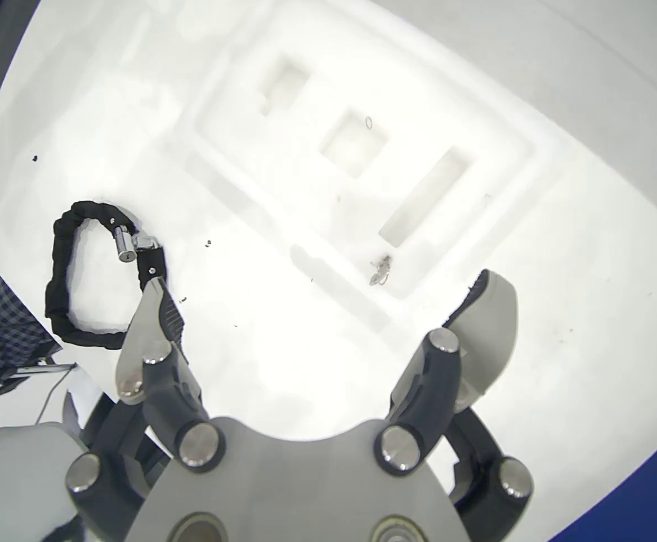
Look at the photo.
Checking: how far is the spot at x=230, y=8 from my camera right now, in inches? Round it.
Roughly 10 in.
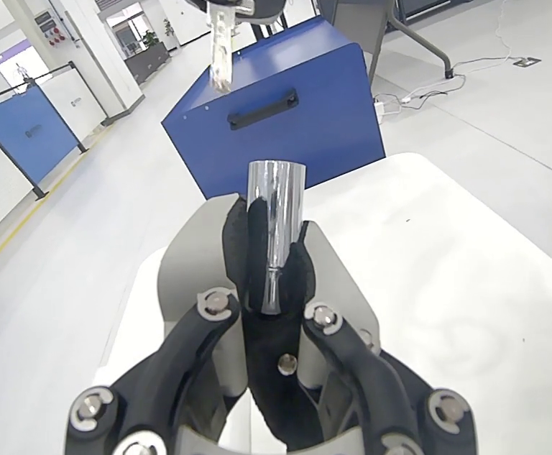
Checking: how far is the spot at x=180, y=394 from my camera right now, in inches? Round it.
Roughly 3 in.
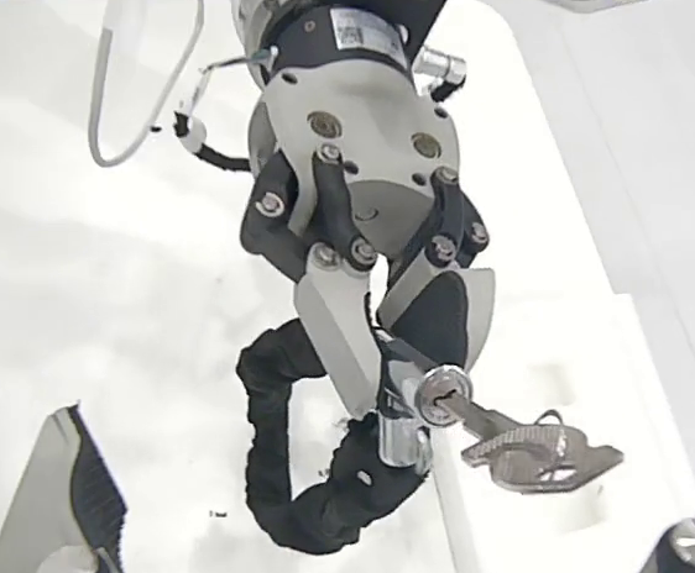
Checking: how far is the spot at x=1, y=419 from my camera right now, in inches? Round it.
Roughly 16 in.
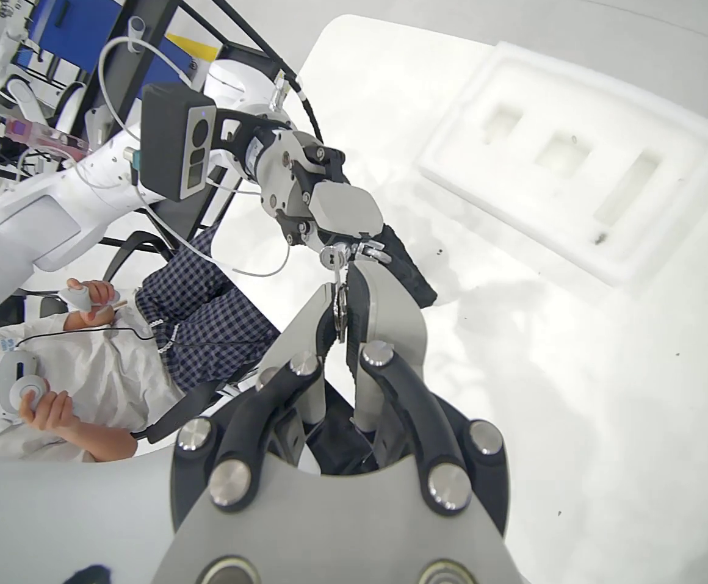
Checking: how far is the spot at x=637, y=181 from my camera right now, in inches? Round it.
Roughly 12 in.
